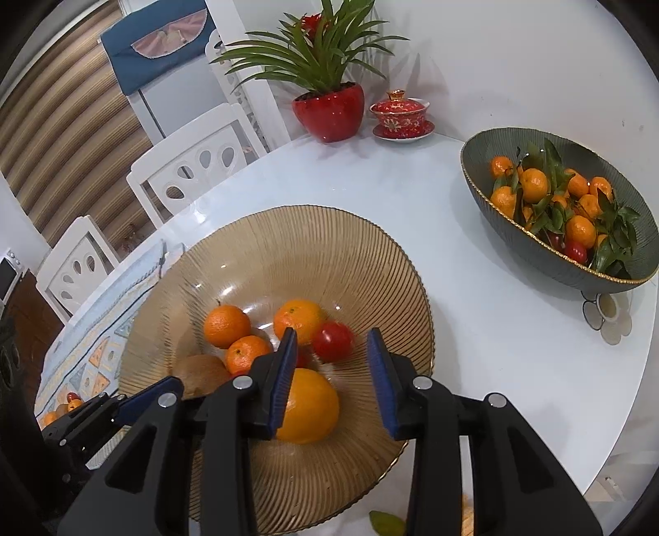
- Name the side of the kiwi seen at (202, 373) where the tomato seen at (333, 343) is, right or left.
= right
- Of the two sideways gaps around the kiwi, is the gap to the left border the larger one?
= no
